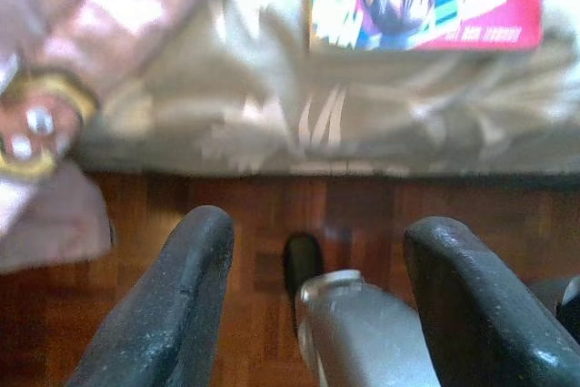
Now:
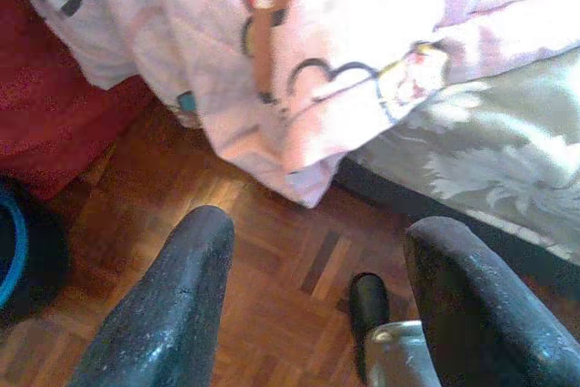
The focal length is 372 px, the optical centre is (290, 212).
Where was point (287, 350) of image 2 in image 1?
[225, 349]
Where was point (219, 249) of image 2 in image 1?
on the gripper
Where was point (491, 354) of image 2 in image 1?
on the gripper
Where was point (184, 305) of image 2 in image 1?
on the gripper
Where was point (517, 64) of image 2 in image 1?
[152, 46]
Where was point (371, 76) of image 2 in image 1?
out of view
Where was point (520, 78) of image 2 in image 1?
[169, 58]
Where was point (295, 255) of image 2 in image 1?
hidden
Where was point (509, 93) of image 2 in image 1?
[170, 77]
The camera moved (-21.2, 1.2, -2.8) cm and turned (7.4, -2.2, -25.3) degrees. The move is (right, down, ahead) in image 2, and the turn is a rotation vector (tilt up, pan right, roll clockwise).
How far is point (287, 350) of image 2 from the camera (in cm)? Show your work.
Same point in image 1: (225, 349)
Lens distortion: small
Without the rotation = (225, 349) rotated by (-7.4, 2.2, 25.3) degrees = (171, 363)
Parallax in x = 171 − 287 = -116 px
Pixels from centre = 171 − 290 = -119 px
Depth = (focal length × move right − pixels from centre × move ahead) ÷ parallax = (372 × (-21.2) − (-119) × (-2.8)) ÷ (-116) = (-7886.4 − 333.2) ÷ (-116) = -8219.6 ÷ (-116) = 70.9 cm
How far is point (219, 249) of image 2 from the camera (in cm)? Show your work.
Same point in image 1: it moves with the camera, so can't triangulate
Depth ≈ 8.6 cm
